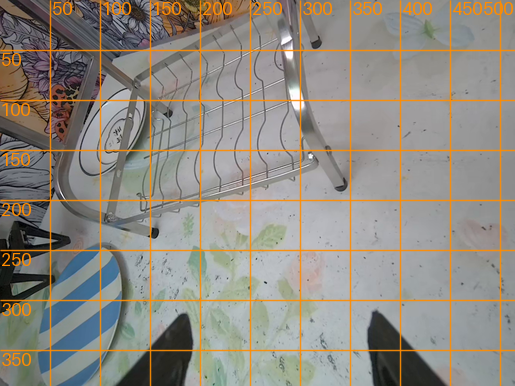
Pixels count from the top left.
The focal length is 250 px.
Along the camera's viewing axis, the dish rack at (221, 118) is 44 cm out.
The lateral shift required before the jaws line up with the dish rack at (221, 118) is 10 cm to the left.
